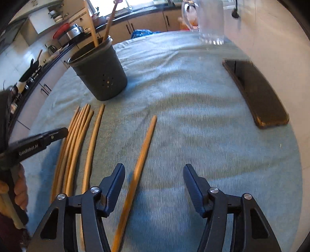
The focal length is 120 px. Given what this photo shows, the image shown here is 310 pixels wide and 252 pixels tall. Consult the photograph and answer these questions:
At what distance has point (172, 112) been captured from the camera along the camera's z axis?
162mm

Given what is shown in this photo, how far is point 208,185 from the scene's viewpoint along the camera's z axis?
0.079 meters

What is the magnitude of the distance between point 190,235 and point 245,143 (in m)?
0.121

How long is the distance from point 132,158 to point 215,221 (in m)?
0.114

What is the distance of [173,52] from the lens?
25.2 centimetres

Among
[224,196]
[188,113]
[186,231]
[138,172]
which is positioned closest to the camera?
[224,196]

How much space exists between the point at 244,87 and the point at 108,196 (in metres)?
0.226

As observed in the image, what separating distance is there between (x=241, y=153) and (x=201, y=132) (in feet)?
0.184

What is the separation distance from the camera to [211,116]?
0.480ft

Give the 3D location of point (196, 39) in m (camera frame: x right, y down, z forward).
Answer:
(0.125, -0.261, 0.283)

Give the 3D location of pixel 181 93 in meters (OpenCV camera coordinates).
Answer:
(0.040, -0.049, 0.176)

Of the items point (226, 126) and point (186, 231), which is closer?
point (186, 231)

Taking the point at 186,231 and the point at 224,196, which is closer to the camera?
the point at 224,196

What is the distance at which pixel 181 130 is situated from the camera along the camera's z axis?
0.145 metres

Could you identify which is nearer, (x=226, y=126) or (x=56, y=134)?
(x=226, y=126)

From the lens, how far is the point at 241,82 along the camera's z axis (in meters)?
0.158

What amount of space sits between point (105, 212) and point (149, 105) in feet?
0.485

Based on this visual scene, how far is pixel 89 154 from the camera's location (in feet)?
0.496

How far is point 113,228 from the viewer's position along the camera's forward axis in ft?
0.316

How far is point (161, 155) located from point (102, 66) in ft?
0.501

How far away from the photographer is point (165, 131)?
0.490ft

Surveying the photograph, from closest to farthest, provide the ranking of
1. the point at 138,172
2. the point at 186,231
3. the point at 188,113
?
1. the point at 186,231
2. the point at 138,172
3. the point at 188,113

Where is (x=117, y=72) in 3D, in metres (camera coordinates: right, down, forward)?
(-0.063, -0.093, 0.187)
